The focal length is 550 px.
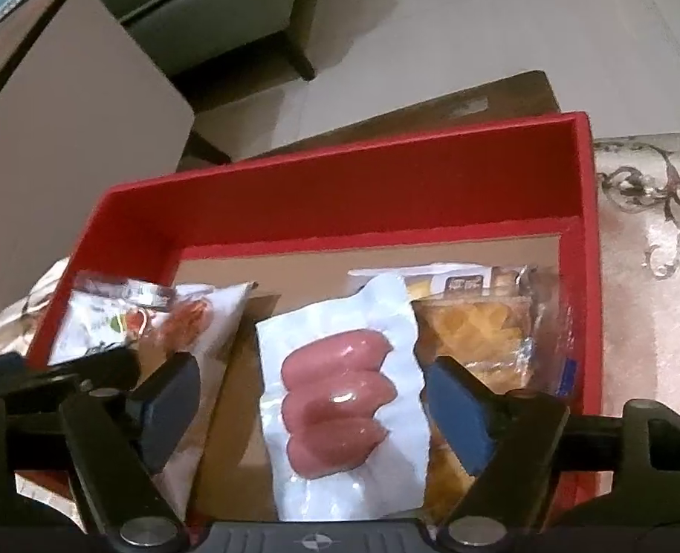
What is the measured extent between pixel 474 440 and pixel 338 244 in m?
0.216

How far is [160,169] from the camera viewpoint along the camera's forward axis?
0.697m

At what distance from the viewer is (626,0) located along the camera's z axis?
0.683 m

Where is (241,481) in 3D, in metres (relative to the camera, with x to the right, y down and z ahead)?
(-0.046, 0.100, 0.253)

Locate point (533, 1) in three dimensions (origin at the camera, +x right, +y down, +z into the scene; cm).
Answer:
(31.6, -43.4, 77.0)

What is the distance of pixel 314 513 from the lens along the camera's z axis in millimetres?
180

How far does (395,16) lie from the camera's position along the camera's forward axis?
0.901m

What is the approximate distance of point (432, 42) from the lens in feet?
2.674

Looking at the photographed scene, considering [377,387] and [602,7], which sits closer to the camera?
[377,387]

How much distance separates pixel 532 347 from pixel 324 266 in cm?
14.5

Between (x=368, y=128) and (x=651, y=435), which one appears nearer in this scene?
(x=651, y=435)

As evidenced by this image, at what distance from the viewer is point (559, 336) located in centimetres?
18.7

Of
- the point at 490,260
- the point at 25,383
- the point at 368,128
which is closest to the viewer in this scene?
the point at 25,383

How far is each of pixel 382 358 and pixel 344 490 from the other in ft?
0.158

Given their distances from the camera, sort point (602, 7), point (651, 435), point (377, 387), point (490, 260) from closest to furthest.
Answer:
point (651, 435) → point (377, 387) → point (490, 260) → point (602, 7)

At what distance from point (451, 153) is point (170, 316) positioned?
155mm

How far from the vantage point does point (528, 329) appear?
18.8cm

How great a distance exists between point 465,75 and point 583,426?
2.448 ft

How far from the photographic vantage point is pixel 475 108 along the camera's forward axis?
1.192 feet

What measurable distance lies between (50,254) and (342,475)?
18.07 inches

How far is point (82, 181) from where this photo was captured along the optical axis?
22.35 inches

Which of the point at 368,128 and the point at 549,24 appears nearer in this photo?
the point at 368,128

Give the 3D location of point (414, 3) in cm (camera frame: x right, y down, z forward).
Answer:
(13.7, -48.4, 89.9)
